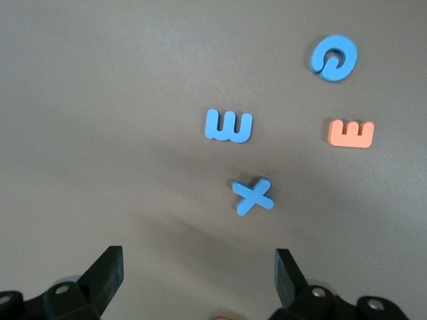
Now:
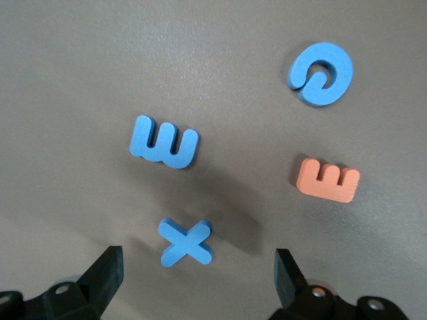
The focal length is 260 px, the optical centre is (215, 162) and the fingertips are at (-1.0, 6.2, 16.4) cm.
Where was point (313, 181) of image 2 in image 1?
[340, 135]
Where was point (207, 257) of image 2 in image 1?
[271, 203]
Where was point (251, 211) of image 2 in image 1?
[297, 165]
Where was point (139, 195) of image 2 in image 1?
[215, 166]
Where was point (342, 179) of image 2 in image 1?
[361, 131]
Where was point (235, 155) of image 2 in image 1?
[280, 126]
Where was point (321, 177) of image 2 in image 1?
[345, 132]
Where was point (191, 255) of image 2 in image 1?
[259, 203]
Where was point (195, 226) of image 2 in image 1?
[258, 182]
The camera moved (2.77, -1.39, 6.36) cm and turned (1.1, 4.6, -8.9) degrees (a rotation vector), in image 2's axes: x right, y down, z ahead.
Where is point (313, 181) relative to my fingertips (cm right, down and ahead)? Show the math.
Match in image 1: (340, 135)
Lens distortion: small
Corrected for the turn = (340, 135) rotated by (-1.1, -4.6, 8.9) degrees = (317, 158)
Disparity in y = 158 - 181 = -23 px
Pixels from centre = 158 - 162 = -4 px
Depth = (focal length · move down - pixels from centre · move ahead) / disparity = (260 · (-1.39) - (-4) · 6.36) / (-23) = (-361.4 - (-25.44)) / (-23) = -335.96 / (-23) = 14.6 cm
Right of the camera = (x - centre x) · depth / focal length = (313 - 215) · 14.6 / 260 = 5.5 cm
Down from the camera = (y - centre y) · depth / focal length = (181 - 162) · 14.6 / 260 = 1.1 cm
Offset = (right, down, depth) - fingertips = (5.5, 1.1, 14.6) - (-1.0, 6.2, 16.4) = (6.5, -5.1, -1.8) cm
Between the fingers? no
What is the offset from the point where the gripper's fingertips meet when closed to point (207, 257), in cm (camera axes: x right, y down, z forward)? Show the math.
Match in image 1: (271, 203)
Lens distortion: small
Corrected for the turn = (271, 203) rotated by (-1.1, -4.6, 8.9) degrees = (242, 214)
Disparity in y = 214 - 257 = -43 px
Pixels from centre = 214 - 162 = 52 px
Depth = (focal length · move down - pixels from centre · move ahead) / disparity = (260 · (-1.39) - 52 · 6.36) / (-43) = (-361.4 - 330.72) / (-43) = -692.12 / (-43) = 16.1 cm
Right of the camera = (x - centre x) · depth / focal length = (207 - 215) · 16.1 / 260 = -0.5 cm
Down from the camera = (y - centre y) · depth / focal length = (257 - 162) · 16.1 / 260 = 5.9 cm
Offset = (right, down, depth) - fingertips = (-0.5, 5.9, 16.1) - (-1.0, 6.2, 16.4) = (0.5, -0.3, -0.3) cm
Between the fingers? yes
